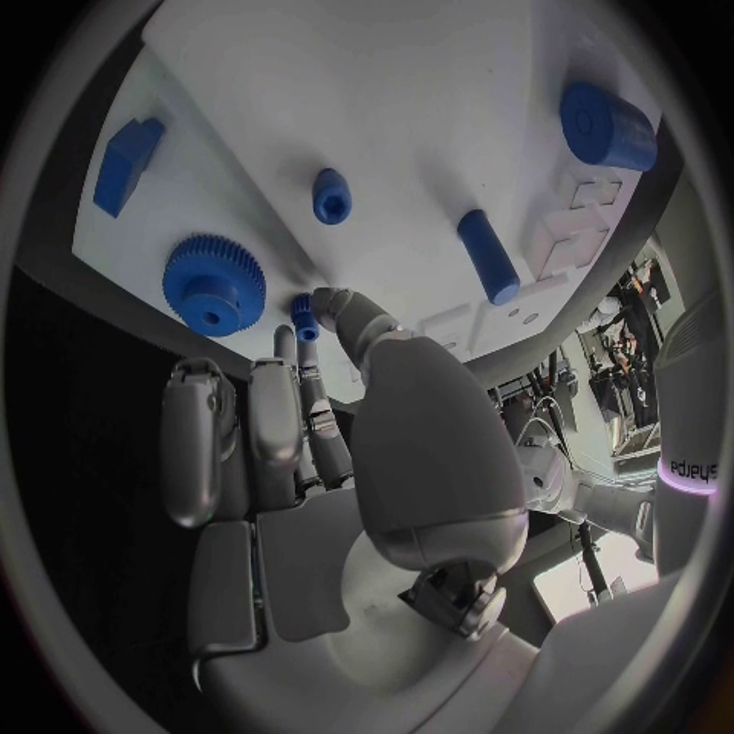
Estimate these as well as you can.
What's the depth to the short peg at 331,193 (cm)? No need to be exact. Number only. 6
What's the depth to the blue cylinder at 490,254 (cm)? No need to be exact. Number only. 7
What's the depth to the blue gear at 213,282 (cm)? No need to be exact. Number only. 8
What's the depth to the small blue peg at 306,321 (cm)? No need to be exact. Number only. 13
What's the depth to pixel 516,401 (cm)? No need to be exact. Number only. 141
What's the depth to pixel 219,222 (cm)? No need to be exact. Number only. 7
